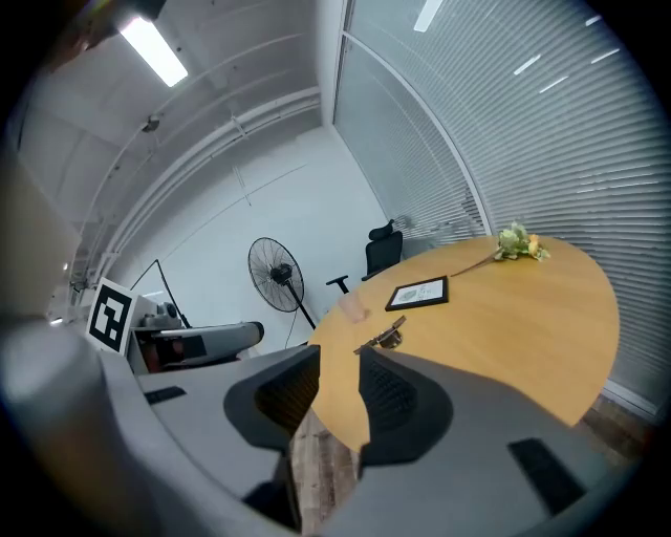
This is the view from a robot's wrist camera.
d(the point at <239, 195>, the point at <250, 151>) (cm) = 64
nearest to cam (the point at <429, 150>|the point at <240, 321>) = point at <429, 150>
range to the point at <274, 136> (cm) = 167
